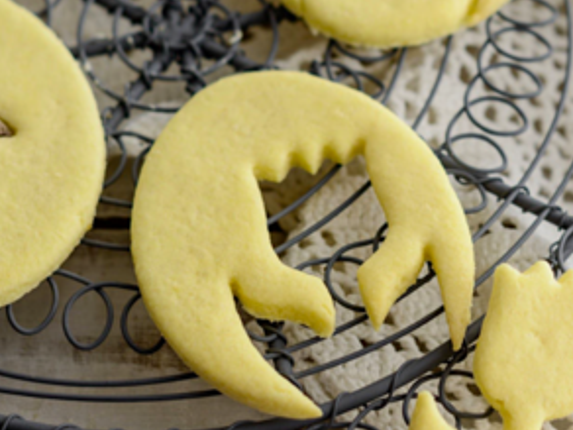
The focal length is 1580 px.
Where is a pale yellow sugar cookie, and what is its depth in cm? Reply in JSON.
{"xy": [234, 234], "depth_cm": 32.5}
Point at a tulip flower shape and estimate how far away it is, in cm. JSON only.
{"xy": [526, 395], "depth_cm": 30.8}
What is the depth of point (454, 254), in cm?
32.2
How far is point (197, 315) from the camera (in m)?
0.32
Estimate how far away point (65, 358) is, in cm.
34.2
